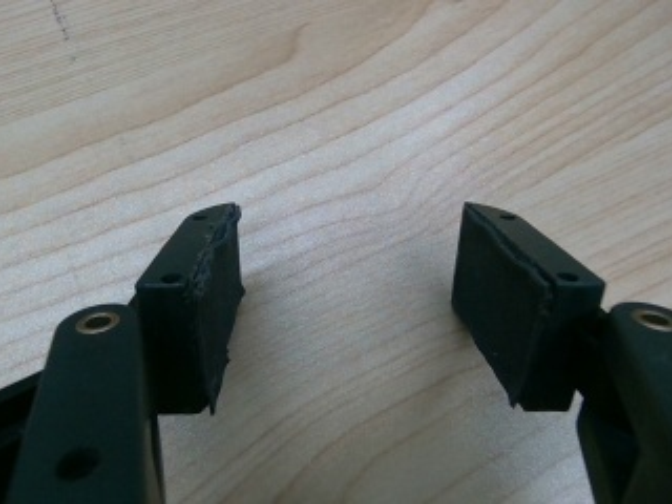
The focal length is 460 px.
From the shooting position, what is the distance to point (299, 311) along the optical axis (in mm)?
105

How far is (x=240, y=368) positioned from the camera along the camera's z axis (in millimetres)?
99

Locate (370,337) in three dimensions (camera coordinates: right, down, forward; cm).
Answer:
(0.8, 1.9, 10.3)

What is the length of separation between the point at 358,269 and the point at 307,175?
30mm

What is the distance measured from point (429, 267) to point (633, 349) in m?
0.053

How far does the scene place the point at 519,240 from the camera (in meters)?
0.081

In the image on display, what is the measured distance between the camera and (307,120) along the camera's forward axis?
131 mm

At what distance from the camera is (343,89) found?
13.7 centimetres

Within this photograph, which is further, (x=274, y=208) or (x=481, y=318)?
(x=274, y=208)

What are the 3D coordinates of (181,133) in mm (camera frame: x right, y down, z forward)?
(-44, -34, 127)

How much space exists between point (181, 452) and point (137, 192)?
0.216ft

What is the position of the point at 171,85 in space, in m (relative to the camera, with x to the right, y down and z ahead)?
(-0.050, -0.050, 0.134)

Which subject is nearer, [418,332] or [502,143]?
[418,332]

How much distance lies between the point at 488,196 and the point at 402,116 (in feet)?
0.113

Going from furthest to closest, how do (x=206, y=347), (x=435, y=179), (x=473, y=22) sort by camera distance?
(x=473, y=22) > (x=435, y=179) > (x=206, y=347)

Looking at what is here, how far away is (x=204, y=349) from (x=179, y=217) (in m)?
0.052

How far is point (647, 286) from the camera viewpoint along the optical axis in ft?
0.369

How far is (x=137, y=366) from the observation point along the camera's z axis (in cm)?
5.9

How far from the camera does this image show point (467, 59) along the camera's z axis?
0.475 feet

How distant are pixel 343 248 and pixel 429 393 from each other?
0.128ft

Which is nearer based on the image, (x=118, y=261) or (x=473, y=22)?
(x=118, y=261)

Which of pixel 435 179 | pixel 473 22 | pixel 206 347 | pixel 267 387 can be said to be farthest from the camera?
pixel 473 22

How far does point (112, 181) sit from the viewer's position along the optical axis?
0.118 meters
